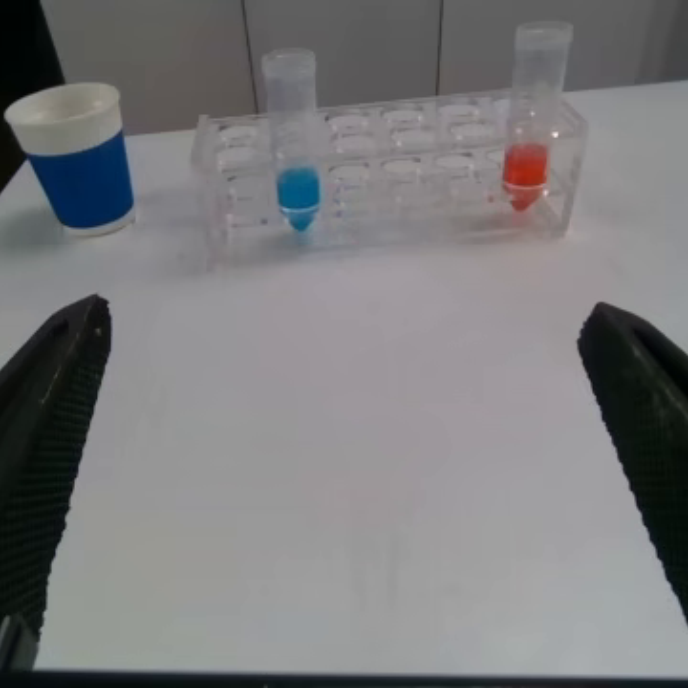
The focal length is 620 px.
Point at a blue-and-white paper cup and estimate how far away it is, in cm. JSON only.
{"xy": [65, 123], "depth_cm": 39.9}
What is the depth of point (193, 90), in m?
1.271
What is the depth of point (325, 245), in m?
0.417
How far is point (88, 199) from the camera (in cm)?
44.2
